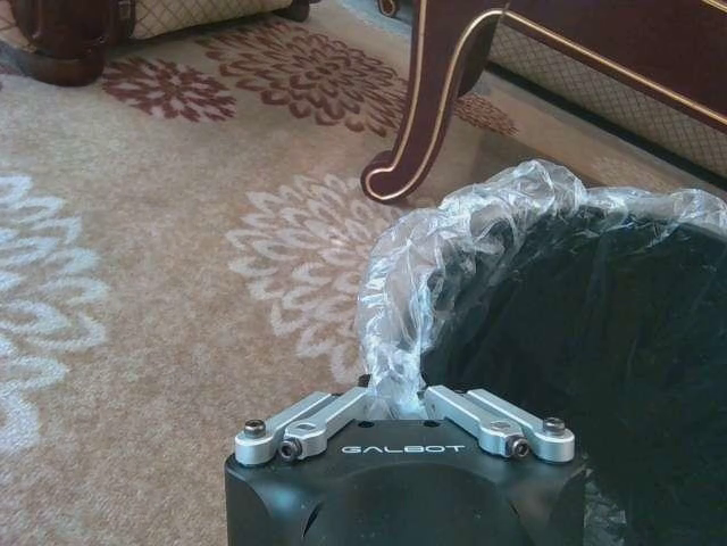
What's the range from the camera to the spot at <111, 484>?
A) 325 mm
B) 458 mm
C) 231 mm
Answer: A
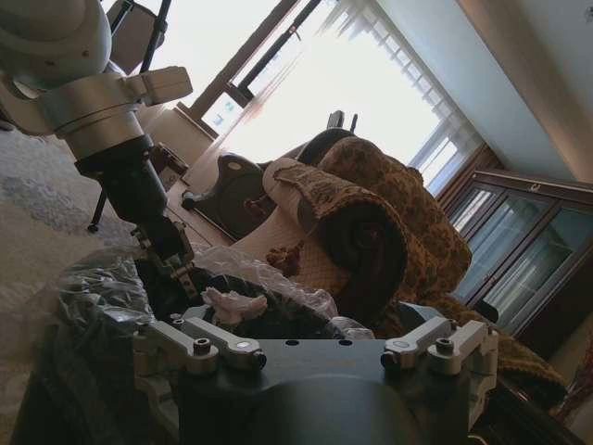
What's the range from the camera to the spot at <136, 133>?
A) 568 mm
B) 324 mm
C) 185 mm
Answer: B
